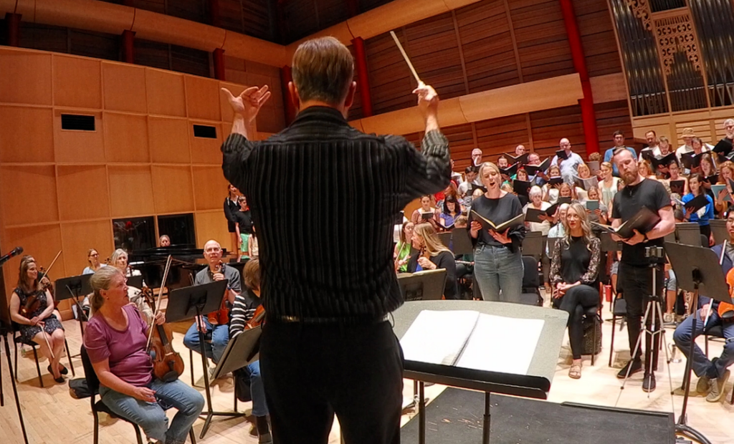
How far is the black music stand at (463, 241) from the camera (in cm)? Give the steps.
Edge pixels: (462, 227), (462, 255)
True size ≈ 31.7 cm
Size in pixels = 255 - 227 = 28 px
Focal length ≈ 520 px
Distance from the camera = focal length * true size / size in pixels = 520 * 31.7 / 28 = 588.7 cm
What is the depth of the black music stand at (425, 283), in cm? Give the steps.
Edge pixels: (399, 288), (445, 283)
True size ≈ 31.5 cm
Size in pixels = sqrt((445 - 399)^2 + (288 - 283)^2) = 46 px
Distance from the camera = focal length * true size / size in pixels = 520 * 31.5 / 46 = 356.1 cm
